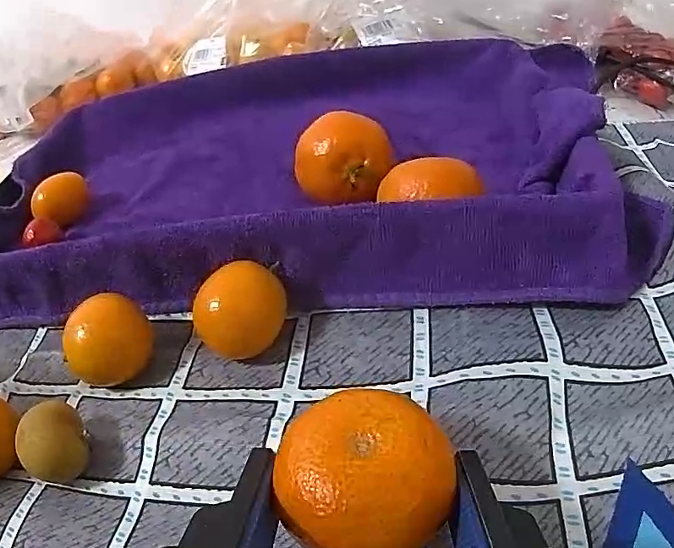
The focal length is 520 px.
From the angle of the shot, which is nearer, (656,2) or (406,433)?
(406,433)

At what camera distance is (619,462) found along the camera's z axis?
4.68 inches

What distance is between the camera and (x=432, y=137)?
0.275 m

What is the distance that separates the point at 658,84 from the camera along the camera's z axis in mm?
290

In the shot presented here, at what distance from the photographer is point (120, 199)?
0.286 m

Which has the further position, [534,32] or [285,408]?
[534,32]

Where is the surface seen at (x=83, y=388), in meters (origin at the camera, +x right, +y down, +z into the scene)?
(-0.098, 0.041, 0.179)

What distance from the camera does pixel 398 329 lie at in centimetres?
17.6

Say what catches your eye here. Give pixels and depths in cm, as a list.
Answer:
- large orange mandarin (366,476): 9.3 cm
- small orange fruit (60,199): 26.2 cm
- purple towel-lined tray (274,255): 17.9 cm

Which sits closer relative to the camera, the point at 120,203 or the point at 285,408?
the point at 285,408

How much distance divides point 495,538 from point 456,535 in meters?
0.021

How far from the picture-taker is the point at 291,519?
0.314 feet

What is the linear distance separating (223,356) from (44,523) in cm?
8.4

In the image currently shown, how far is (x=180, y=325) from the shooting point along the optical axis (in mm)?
198

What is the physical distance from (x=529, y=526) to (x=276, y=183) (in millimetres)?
210

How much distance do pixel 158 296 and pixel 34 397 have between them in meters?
0.067

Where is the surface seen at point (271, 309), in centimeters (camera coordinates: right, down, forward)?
(-2.1, 1.1, 16.8)

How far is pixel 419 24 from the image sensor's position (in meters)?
0.355
